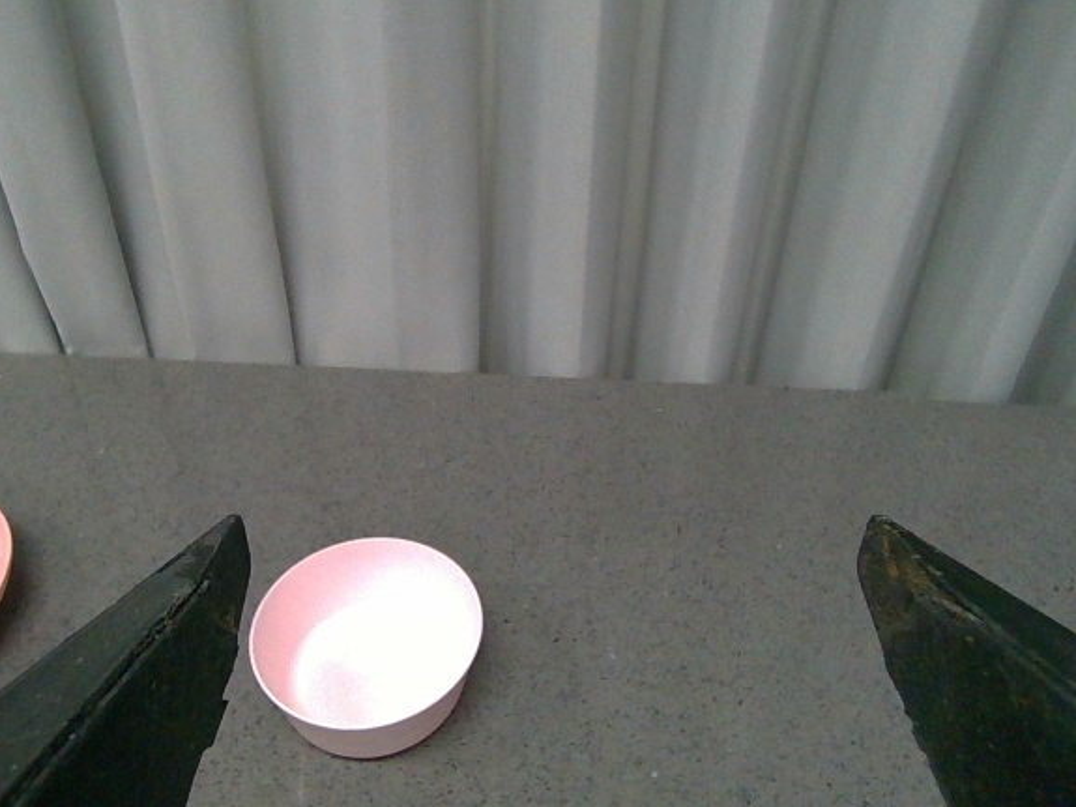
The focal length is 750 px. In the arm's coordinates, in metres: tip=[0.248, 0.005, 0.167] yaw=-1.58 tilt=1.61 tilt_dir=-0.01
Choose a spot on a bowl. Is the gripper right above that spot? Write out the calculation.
Bowl: at (365, 645)
Spot straight below the gripper: below the picture
Offset right in the picture ≈ -0.082 m
Offset up in the picture ≈ 0.229 m
Picture right, in the arm's axes = (cos(yaw), sin(yaw)) = (cos(-1.58), sin(-1.58)) = (-0.009, -1.000)
Picture up, in the arm's axes = (-sin(yaw), cos(yaw)) = (1.000, -0.009)
Move = offset right * picture right + offset up * picture up = -0.082 * (-0.009, -1.000) + 0.229 * (1.000, -0.009) = (0.230, 0.080) m
New position = tip + move = (0.248, 0.005) + (0.230, 0.080) = (0.478, 0.085) m
Distance to move = sqrt(0.230^2 + 0.080^2) = 0.244 m
Lined up (within 0.02 m)? 0.244 >= 0.02, so no
